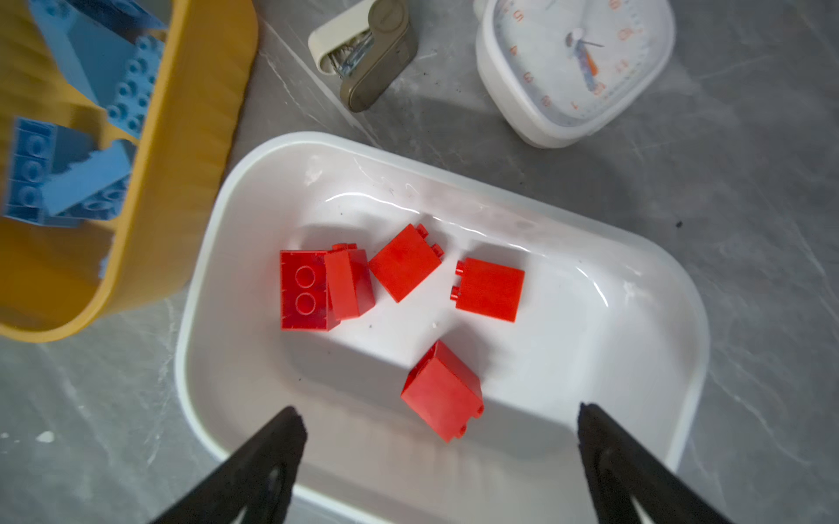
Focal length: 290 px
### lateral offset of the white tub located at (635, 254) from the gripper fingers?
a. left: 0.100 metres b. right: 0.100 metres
b

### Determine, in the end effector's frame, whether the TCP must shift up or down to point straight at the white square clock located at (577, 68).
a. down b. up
b

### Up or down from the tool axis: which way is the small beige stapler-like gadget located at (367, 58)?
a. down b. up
b

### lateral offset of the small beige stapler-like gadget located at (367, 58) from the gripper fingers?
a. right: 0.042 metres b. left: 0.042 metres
b

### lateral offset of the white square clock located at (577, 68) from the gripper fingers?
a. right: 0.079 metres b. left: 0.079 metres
a

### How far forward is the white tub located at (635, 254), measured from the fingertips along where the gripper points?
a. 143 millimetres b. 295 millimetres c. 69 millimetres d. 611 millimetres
c

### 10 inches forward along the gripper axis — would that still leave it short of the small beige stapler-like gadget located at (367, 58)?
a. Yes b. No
b

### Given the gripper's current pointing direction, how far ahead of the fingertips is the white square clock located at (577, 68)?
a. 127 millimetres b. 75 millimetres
a

